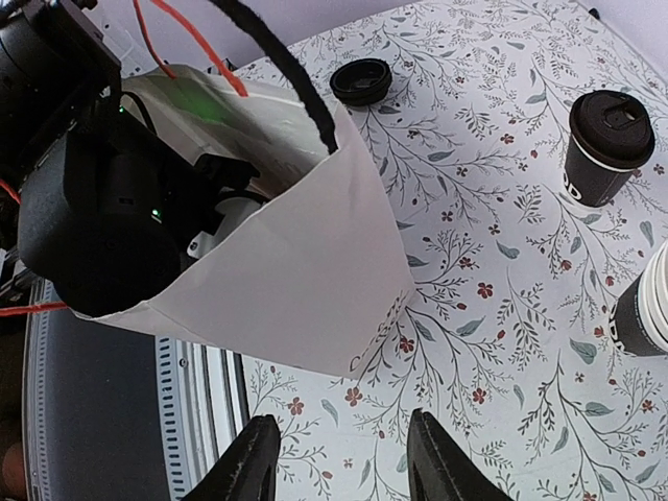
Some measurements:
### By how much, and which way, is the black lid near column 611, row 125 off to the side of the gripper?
Right 23.9 cm.

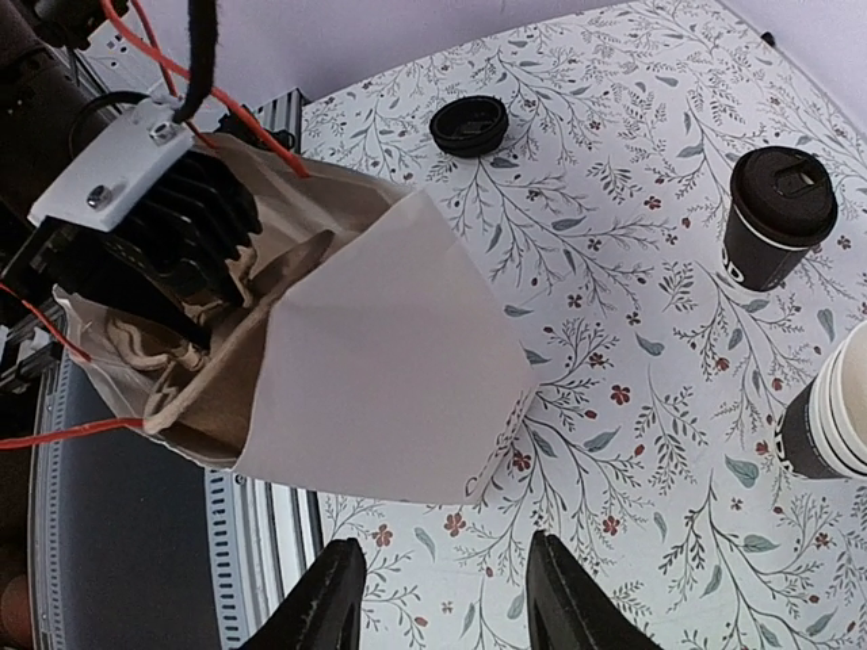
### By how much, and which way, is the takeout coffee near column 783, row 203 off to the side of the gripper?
Right 23.9 cm.

